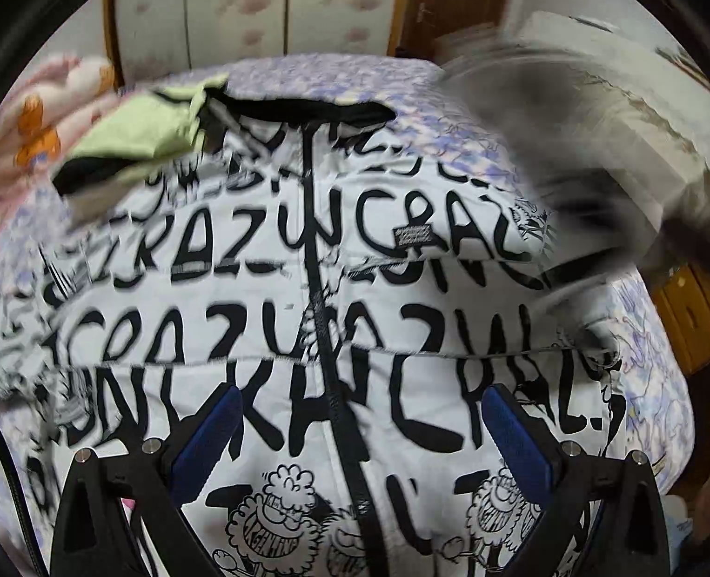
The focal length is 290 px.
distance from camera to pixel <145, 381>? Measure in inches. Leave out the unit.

7.0

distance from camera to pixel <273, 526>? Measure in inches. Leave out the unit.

4.7

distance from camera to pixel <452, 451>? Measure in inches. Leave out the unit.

6.5

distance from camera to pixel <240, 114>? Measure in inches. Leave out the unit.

12.8

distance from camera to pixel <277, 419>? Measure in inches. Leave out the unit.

6.9

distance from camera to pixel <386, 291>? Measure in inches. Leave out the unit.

10.3

